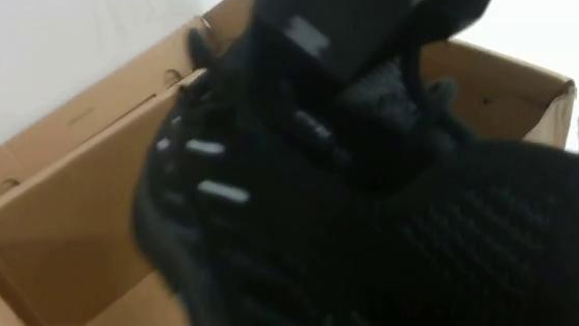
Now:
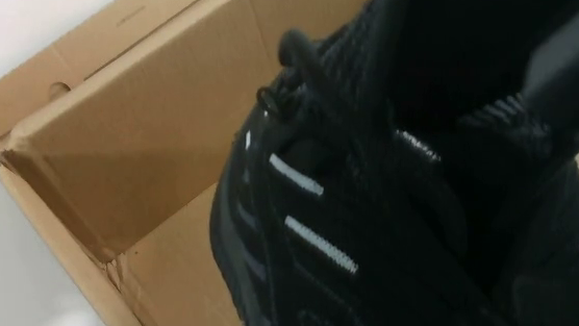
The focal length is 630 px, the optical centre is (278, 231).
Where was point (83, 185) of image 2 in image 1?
[30, 270]
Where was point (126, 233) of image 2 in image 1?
[72, 318]
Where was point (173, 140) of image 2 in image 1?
[119, 225]
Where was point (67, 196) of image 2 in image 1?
[13, 281]
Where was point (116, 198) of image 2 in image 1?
[62, 282]
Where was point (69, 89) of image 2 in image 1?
[19, 183]
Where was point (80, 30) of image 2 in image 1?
[32, 130]
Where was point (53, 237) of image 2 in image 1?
out of view
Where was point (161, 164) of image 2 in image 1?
[107, 248]
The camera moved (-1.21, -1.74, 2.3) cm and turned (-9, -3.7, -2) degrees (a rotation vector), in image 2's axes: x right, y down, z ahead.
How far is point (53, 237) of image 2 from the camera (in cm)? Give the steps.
In image 1: out of view, so can't triangulate
Estimated depth ~ 32.2 cm
